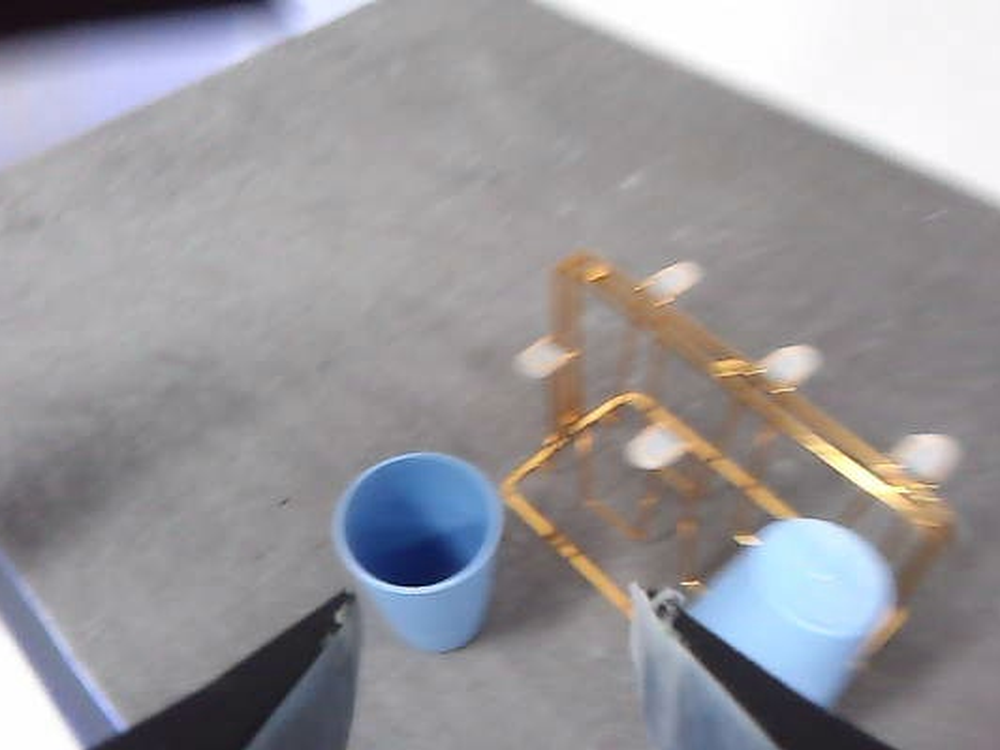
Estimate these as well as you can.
the blue cup at (418,521) offset left or right (meters; positive means right)	-0.053
